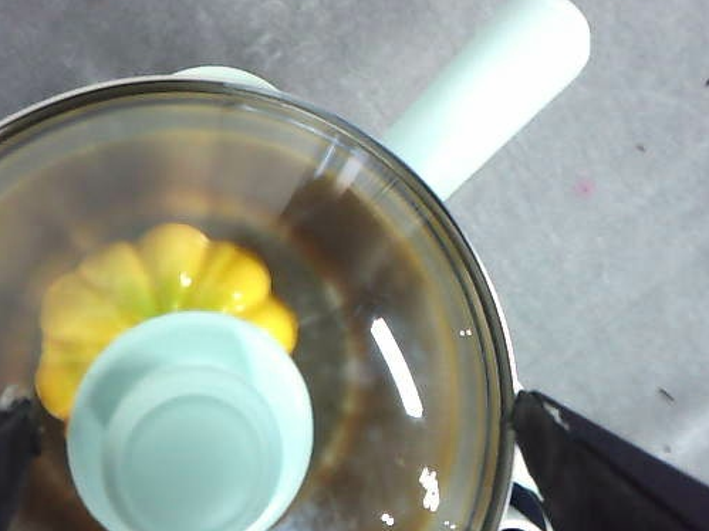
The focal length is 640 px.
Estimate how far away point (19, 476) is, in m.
0.115
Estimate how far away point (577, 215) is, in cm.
32.0
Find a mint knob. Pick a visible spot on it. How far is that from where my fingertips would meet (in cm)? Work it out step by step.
Where the fingertips would meet: at (284, 415), depth ≈ 12.3 cm
Mint knob: at (189, 430), depth ≈ 10.5 cm
Forward = object depth - fingertip depth = 10.5 - 12.3 = -1.8 cm
Right of the fingertips ≈ -1.6 cm
Down from the fingertips ≈ -0.2 cm
Distance = √(forward² + right² + down²) = √((-1.8)² + (-1.6)² + (-0.2)²) = 2.4 cm
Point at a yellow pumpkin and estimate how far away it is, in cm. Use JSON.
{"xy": [168, 281], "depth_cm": 15.0}
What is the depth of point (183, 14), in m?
0.299
